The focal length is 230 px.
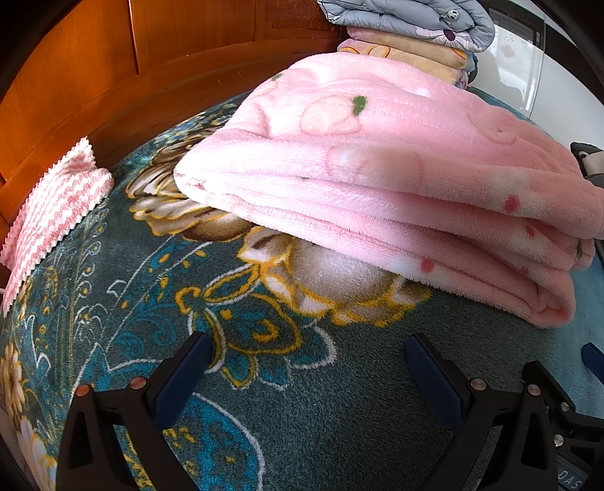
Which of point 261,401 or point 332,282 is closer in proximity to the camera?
point 261,401

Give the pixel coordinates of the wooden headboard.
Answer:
(113,76)

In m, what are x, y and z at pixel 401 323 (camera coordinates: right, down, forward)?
(0.047, 0.031, 0.102)

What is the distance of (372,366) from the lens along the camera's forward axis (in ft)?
0.298

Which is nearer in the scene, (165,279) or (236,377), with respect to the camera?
(236,377)

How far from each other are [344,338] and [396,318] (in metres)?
0.027

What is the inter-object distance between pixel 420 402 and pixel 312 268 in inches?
3.42

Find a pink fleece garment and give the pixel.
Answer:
(377, 181)

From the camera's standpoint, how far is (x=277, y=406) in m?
0.083

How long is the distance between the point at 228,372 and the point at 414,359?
0.082 meters

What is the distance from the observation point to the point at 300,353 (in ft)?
0.319

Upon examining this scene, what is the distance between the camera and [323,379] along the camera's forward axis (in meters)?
0.090

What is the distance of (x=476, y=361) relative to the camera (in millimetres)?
82

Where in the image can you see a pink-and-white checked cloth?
(52, 211)

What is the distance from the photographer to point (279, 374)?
92 millimetres

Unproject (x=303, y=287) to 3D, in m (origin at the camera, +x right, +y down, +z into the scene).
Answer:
(0.000, 0.014, 0.117)

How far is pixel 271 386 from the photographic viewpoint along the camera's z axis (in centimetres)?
8.8

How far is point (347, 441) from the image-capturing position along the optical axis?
71 mm

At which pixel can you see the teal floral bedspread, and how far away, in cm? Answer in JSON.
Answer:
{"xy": [264, 377], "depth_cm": 9.1}

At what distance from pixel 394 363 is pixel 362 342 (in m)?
0.018

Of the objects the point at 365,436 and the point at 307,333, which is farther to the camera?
the point at 307,333
